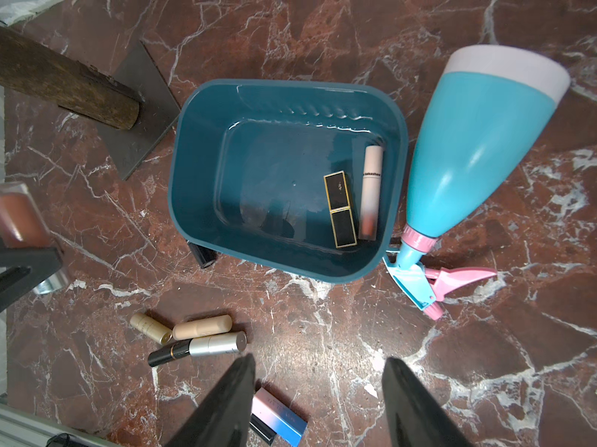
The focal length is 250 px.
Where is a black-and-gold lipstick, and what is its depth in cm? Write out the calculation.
Pixel: (340, 209)
Edges: (334, 173), (347, 247)
Apparent span = √((347 - 334)² + (247 - 173)²) = 75 px
Actual span ≈ 7.5 cm
Distance = focal length · actual span / apparent span = 250 · 7.5 / 75 = 25.0 cm
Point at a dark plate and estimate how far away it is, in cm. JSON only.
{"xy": [141, 131], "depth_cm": 38.2}
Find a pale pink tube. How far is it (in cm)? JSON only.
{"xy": [370, 194], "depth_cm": 25.8}
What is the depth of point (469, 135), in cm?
18.4
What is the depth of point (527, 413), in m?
0.24
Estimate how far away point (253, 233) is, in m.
0.32
